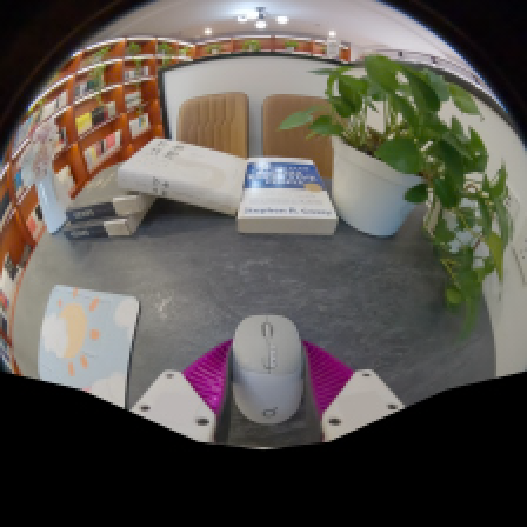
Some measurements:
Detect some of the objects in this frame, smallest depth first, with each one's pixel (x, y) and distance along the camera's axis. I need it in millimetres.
white flower vase: [368, 194], 240 mm
thick white book: [170, 170], 271 mm
black and white book: [102, 196], 272 mm
thick white book: [288, 196], 303 mm
brown leather chair: [276, 142], 753 mm
brown leather chair: [210, 121], 905 mm

